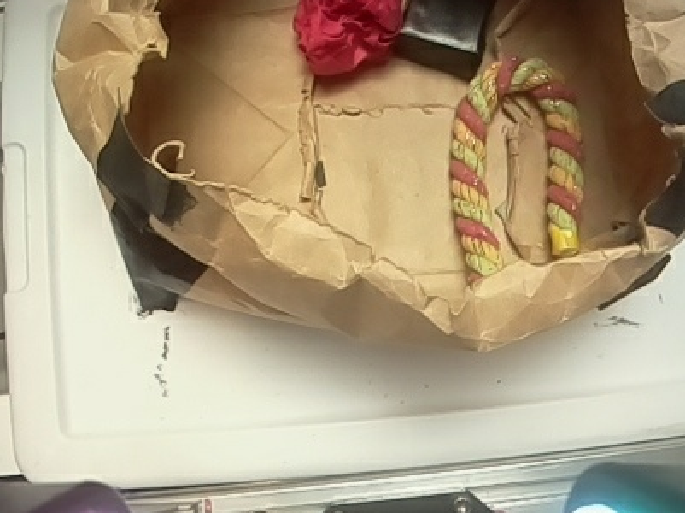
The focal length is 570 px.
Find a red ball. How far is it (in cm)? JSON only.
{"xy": [347, 21], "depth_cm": 27.9}
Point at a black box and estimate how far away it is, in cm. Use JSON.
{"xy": [448, 21], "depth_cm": 28.6}
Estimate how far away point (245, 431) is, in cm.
29.3
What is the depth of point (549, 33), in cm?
29.7
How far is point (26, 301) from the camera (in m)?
0.306
